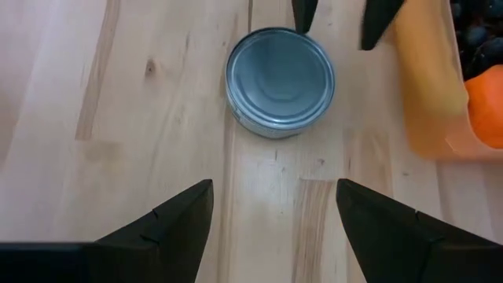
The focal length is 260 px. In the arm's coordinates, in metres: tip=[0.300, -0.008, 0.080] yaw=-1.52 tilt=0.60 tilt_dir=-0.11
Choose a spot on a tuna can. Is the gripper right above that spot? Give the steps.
Tuna can: pixel (280, 79)
Where the gripper would land: (253, 197)
Gap right in the picture ≈ 0.017 m
Gap up in the picture ≈ 0.086 m
Picture right, in the arm's axes = (cos(yaw), sin(yaw)) = (cos(-1.52), sin(-1.52)) = (0.051, -0.999)
Picture up, in the arm's axes = (-sin(yaw), cos(yaw)) = (0.999, 0.051)
Move = gap right · picture right + gap up · picture up = 0.017 · (0.051, -0.999) + 0.086 · (0.999, 0.051) = (0.087, -0.013) m
Goal = tip + move = (0.300, -0.008) + (0.087, -0.013) = (0.387, -0.021) m
Distance to move = √(0.087² + (-0.013)²) = 0.088 m
Lined up (within 0.02 m)? 0.088 ≥ 0.02, so no
